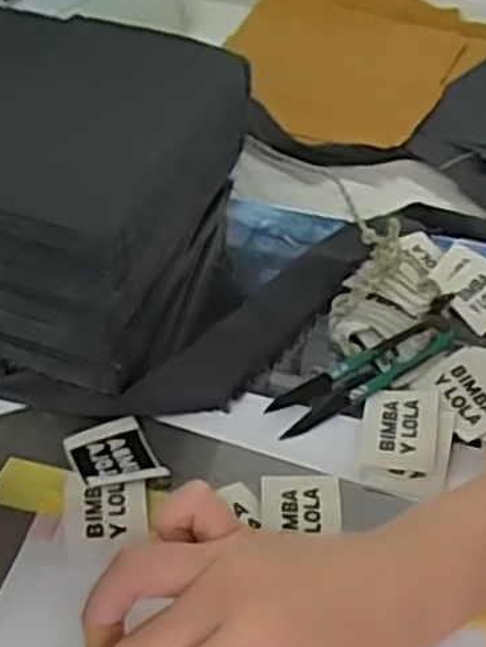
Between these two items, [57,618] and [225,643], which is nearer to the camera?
[225,643]

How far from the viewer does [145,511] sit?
1.171 feet

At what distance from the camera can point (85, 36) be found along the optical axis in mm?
450

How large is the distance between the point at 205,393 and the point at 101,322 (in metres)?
0.065

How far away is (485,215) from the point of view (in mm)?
533

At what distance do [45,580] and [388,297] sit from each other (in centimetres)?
22.4

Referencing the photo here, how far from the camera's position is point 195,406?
0.405 meters

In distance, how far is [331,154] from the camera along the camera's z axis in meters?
0.570

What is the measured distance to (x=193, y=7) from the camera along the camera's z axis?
690mm

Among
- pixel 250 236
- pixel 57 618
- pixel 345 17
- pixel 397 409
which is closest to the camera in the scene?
pixel 57 618

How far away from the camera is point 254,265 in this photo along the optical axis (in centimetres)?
52.6

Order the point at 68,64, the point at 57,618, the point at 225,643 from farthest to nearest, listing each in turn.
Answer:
the point at 68,64
the point at 57,618
the point at 225,643

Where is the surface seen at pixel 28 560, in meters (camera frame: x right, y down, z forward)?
(-0.089, 0.098, 0.347)

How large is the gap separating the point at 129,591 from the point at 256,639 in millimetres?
47

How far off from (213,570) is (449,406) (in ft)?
0.550

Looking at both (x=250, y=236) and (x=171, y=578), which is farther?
(x=250, y=236)

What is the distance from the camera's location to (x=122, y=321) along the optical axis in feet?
1.207

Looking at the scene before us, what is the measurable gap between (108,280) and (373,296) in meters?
0.155

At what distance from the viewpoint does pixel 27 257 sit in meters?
0.362

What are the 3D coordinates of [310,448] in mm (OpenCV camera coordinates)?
(31, 58, 387)

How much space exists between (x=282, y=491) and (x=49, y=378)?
0.118m

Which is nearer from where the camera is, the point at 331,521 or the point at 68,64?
the point at 331,521

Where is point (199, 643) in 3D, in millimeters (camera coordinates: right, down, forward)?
(-14, 103, 265)
